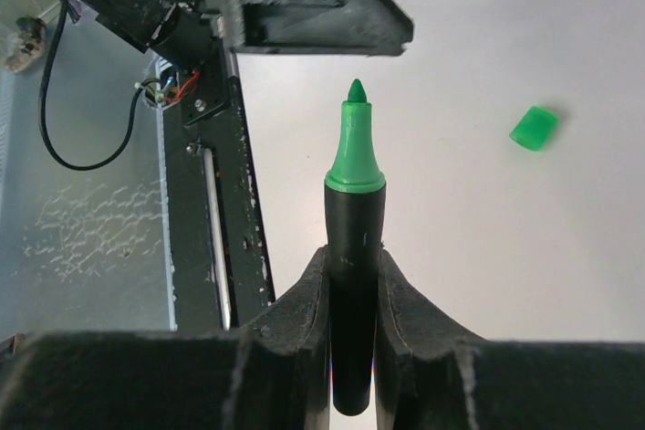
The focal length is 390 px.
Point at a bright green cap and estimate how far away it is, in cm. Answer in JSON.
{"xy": [536, 126], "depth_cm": 31.5}
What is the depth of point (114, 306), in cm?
45.9
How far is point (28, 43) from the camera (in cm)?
67.5
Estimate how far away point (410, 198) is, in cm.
35.3
